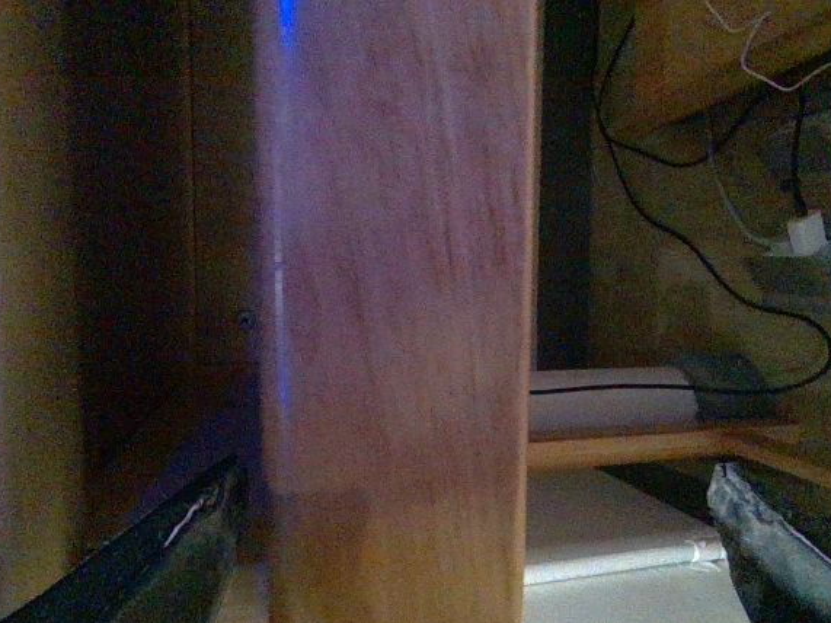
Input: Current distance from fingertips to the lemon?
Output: There isn't a lemon in this view.
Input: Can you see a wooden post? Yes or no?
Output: yes
